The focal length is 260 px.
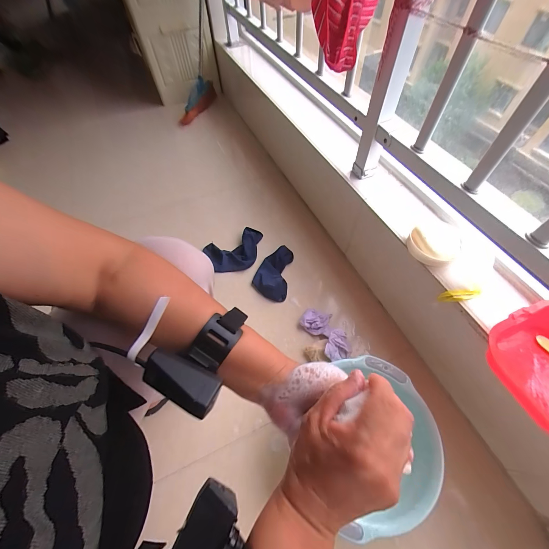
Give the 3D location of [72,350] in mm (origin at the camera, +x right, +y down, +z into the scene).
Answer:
(-163, 61, 209)

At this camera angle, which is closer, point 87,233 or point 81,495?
point 81,495

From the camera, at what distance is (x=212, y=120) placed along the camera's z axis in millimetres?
1438

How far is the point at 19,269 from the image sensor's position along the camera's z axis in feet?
0.576

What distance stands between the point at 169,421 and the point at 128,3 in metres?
1.602

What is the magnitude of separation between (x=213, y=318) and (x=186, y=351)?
4.0cm

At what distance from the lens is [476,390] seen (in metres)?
0.528

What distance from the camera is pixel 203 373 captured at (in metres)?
0.234

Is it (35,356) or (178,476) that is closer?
(35,356)

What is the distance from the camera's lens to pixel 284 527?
0.186 meters

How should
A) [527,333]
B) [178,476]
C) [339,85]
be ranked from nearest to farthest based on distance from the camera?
[527,333]
[178,476]
[339,85]

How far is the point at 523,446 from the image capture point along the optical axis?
1.555 ft

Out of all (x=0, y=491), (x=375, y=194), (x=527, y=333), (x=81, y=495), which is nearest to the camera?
(x=0, y=491)

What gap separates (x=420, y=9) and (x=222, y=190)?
813 millimetres

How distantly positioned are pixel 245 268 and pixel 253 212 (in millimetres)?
410

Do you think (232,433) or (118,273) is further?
(232,433)

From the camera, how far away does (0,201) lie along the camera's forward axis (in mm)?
173

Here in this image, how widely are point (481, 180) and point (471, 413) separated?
0.470m

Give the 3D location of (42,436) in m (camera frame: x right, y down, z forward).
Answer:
(-0.150, 0.105, 0.168)

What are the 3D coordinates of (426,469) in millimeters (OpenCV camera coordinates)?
(269, 346, 460)

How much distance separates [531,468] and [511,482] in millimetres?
91

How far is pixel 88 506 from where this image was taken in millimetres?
181

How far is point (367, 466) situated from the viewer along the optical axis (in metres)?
0.180
